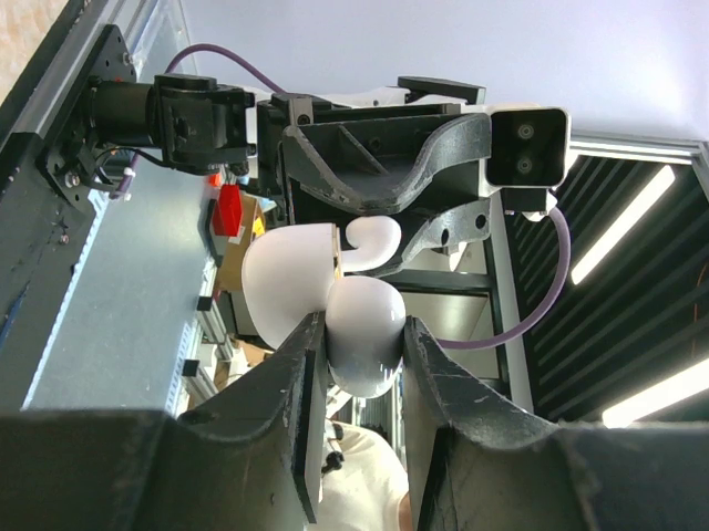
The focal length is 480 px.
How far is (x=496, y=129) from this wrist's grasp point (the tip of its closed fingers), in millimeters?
167

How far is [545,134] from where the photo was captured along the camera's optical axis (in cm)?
25.4

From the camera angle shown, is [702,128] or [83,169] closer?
[83,169]

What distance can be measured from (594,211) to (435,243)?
3745mm

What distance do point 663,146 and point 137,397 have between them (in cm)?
98.4

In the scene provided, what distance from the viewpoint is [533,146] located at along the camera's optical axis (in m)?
0.258

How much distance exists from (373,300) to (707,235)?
3.104 metres

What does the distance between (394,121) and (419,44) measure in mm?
603

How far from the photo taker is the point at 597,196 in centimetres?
348.1

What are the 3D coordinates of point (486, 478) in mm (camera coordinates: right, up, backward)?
(14, -22, -49)

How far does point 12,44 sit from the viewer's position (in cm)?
36.0

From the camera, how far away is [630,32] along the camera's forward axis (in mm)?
712

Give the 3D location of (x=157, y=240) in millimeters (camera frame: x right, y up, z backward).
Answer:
(-274, 35, -671)

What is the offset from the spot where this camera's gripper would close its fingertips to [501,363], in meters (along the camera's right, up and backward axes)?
(1.336, -0.873, -4.182)

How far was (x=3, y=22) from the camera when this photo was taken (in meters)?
0.350

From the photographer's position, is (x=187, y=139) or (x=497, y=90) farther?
(x=497, y=90)

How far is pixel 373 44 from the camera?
746 millimetres

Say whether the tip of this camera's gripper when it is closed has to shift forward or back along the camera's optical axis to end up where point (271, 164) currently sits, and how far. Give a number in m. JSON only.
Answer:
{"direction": "forward", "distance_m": 0.223}

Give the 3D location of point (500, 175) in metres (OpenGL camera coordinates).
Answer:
(0.082, 0.051, -0.268)

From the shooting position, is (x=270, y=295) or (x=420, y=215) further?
(x=420, y=215)

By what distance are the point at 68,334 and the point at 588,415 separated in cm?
377.2

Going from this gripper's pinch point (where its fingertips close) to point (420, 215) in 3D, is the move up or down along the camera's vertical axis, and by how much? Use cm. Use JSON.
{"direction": "up", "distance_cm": 4.1}

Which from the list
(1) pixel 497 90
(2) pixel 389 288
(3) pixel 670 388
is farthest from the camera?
(3) pixel 670 388

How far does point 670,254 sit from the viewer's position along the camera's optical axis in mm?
2788

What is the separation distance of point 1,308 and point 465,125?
363mm

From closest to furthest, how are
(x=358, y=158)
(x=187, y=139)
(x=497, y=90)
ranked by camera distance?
(x=358, y=158) → (x=187, y=139) → (x=497, y=90)

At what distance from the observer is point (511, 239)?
4776 mm
